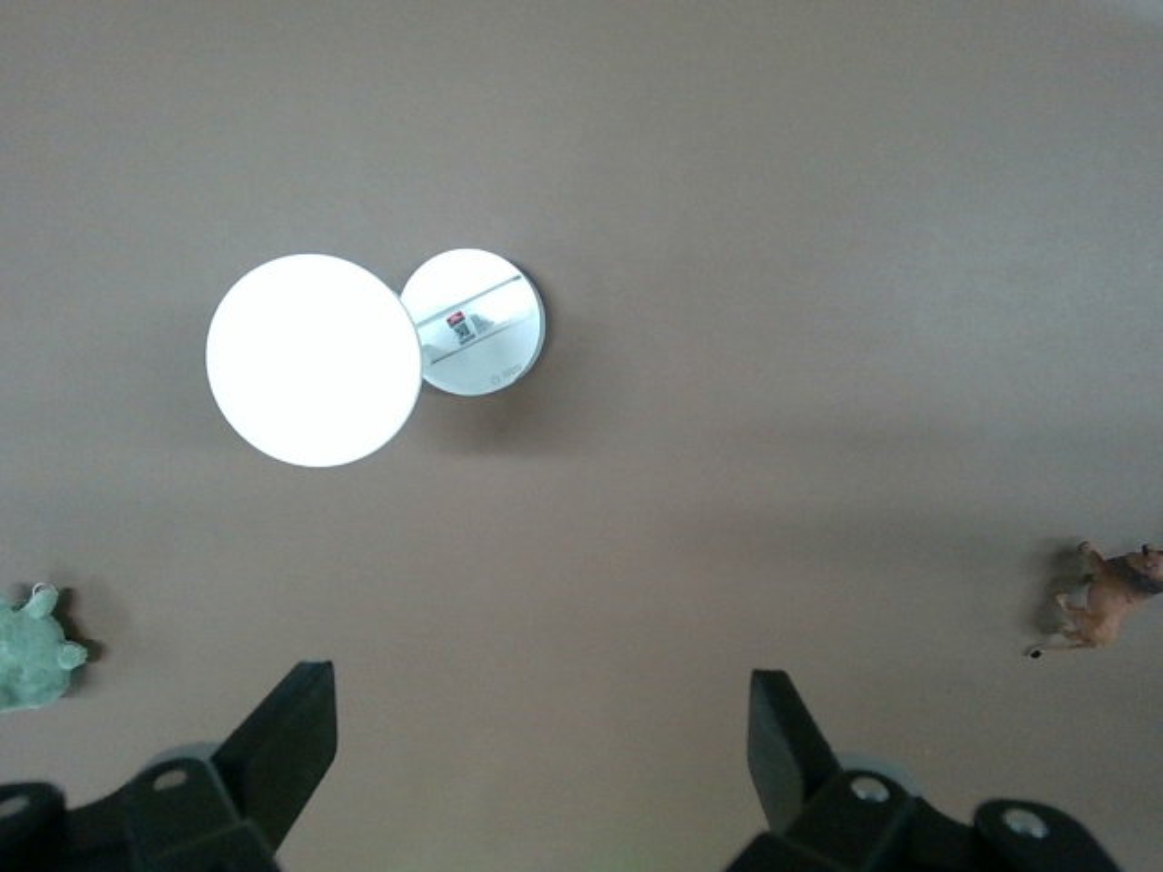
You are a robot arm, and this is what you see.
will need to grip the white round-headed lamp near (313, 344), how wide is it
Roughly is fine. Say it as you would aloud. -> twelve centimetres
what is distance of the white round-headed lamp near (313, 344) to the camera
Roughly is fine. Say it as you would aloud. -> thirty-nine centimetres
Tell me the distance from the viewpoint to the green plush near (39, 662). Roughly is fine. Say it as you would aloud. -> sixty-four centimetres
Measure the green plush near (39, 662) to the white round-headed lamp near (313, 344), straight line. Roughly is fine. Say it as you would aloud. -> fifty-one centimetres
